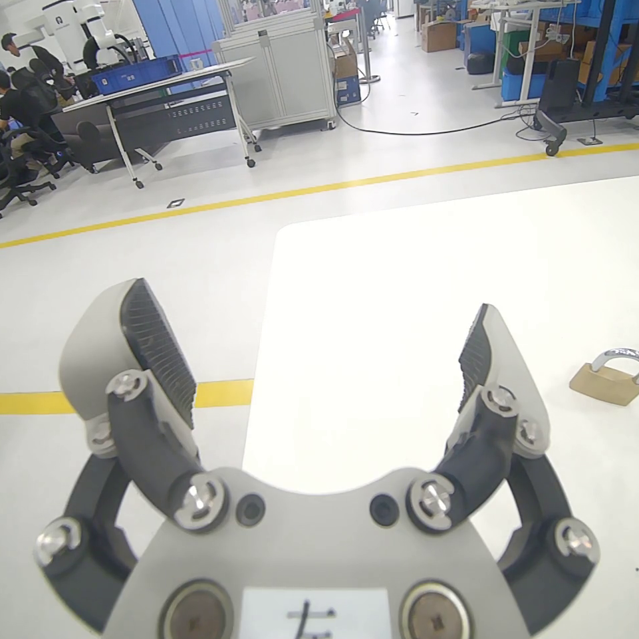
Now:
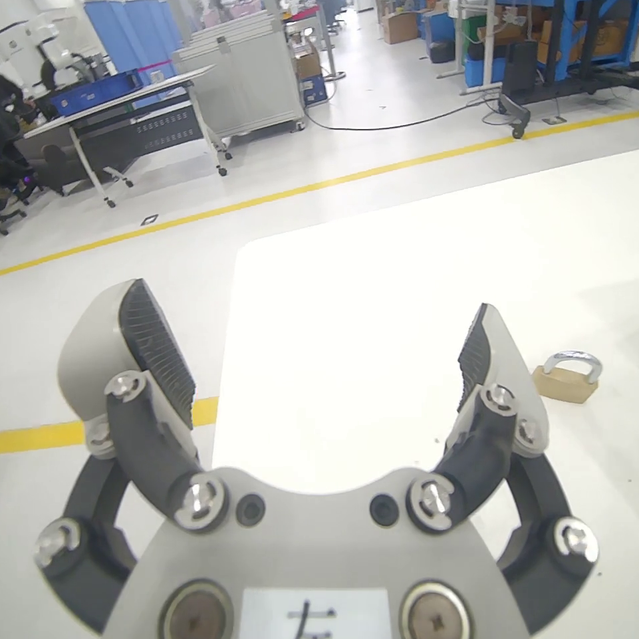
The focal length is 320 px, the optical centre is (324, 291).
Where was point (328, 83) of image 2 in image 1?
[363, 85]
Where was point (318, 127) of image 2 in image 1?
[348, 128]
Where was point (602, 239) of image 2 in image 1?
out of view
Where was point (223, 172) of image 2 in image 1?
[251, 163]
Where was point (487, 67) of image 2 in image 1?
[525, 82]
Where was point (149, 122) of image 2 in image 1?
[183, 108]
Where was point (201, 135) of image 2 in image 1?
[233, 125]
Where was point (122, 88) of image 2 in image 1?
[162, 72]
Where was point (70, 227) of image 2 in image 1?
[98, 204]
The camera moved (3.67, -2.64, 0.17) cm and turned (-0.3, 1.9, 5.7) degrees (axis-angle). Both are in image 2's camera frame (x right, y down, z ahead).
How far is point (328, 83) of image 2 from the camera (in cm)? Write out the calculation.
Same point in image 1: (363, 85)
Lens distortion: small
With the camera's turn undone = (363, 85) rotated by (0.3, -1.9, -5.7) degrees = (332, 81)
Disparity in x = 332 - 328 = 4 px, too small to triangulate
Estimated depth ≈ 382.6 cm
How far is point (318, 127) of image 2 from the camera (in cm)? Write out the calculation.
Same point in image 1: (348, 128)
Lens distortion: small
With the camera's turn undone = (348, 128) rotated by (0.3, -1.9, -5.7) degrees = (321, 125)
Disparity in x = 321 - 318 = 3 px, too small to triangulate
Estimated depth ≈ 279.5 cm
